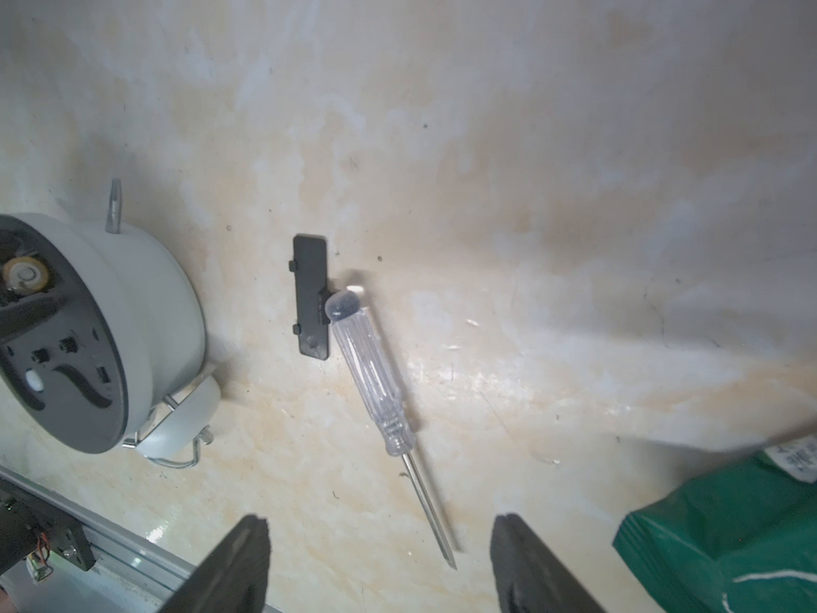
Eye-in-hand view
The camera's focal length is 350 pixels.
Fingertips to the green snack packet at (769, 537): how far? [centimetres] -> About 11.2 centimetres
